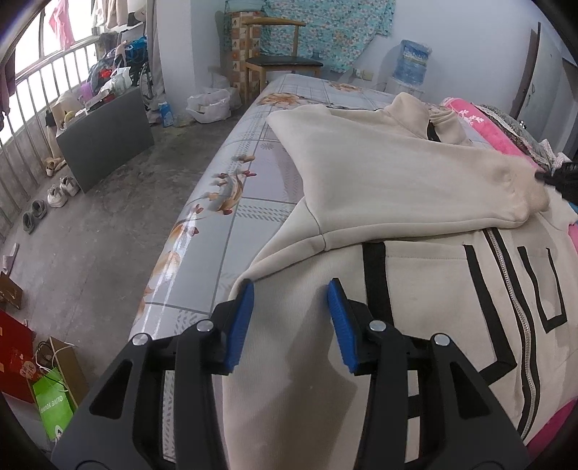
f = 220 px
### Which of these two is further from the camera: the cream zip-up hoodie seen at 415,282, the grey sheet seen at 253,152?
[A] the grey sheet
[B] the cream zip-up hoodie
A

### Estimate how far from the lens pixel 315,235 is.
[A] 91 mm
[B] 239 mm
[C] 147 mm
C

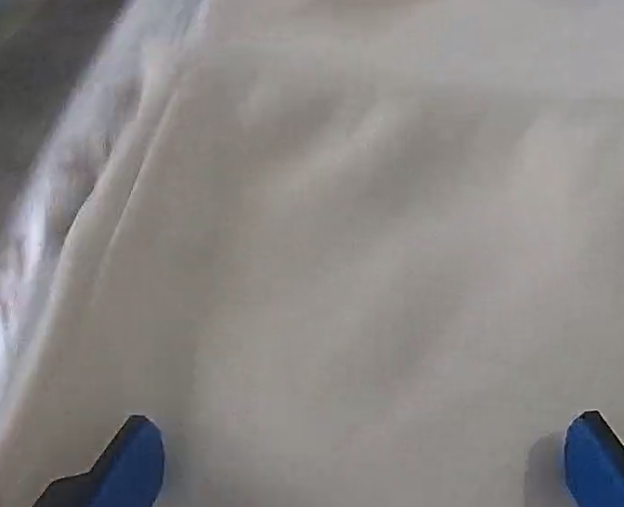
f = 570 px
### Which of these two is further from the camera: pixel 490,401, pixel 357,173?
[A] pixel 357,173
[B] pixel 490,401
A

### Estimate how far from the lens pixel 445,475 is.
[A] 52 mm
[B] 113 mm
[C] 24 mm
B

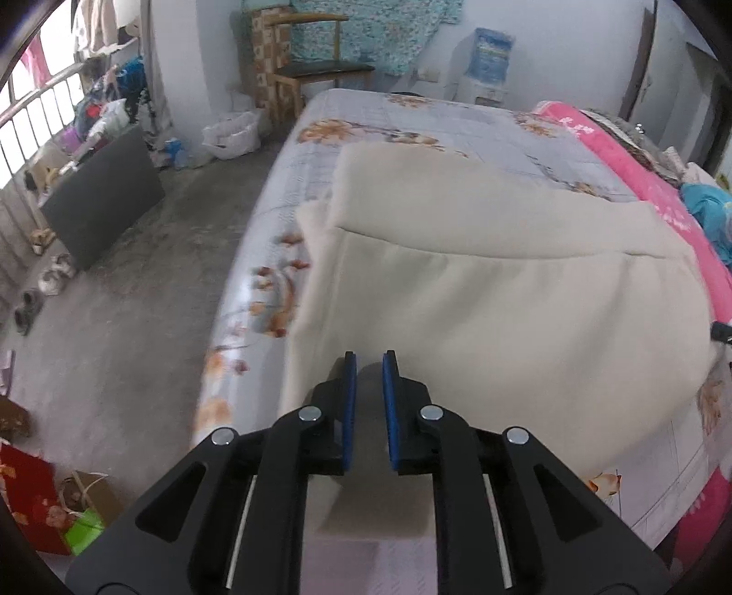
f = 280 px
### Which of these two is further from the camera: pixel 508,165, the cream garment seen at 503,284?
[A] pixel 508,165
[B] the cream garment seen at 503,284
A

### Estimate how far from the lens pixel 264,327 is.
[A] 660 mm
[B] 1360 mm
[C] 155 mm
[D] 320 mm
C

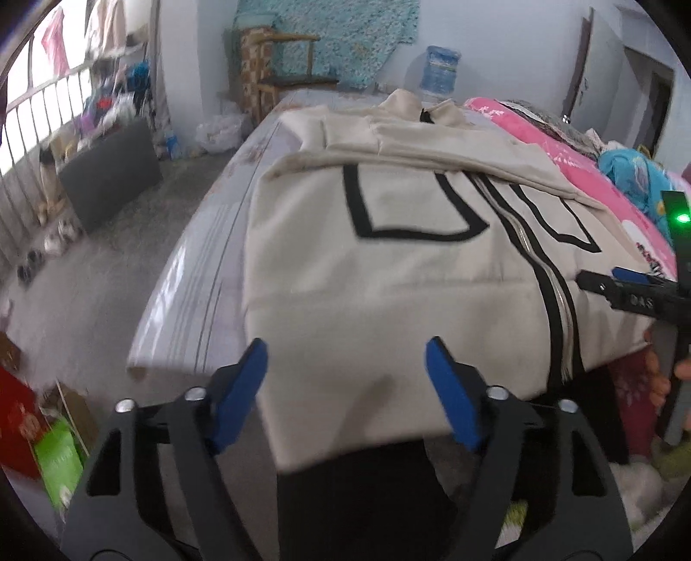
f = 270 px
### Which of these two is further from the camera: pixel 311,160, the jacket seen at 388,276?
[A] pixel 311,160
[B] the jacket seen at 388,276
A

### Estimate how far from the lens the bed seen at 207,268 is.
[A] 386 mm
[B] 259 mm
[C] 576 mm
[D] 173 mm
D

